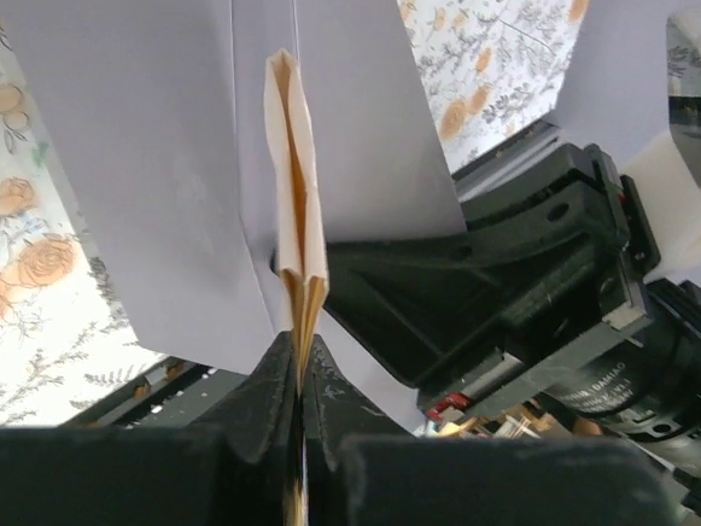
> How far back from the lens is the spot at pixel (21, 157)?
21.6 cm
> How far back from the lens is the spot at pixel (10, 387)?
26.5 cm
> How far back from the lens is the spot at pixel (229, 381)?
41.7 cm
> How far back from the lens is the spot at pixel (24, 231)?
23.2 cm
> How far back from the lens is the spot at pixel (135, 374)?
33.4 cm
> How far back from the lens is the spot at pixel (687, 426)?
19.3 cm
